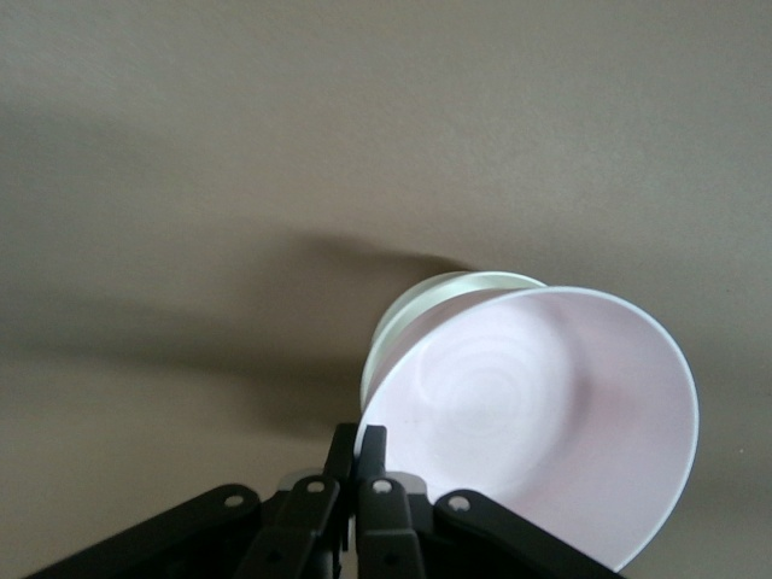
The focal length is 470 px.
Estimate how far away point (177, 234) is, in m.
0.23
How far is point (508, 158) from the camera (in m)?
0.24
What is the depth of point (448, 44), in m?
0.22
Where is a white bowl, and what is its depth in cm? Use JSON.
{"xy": [545, 398], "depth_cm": 19.6}
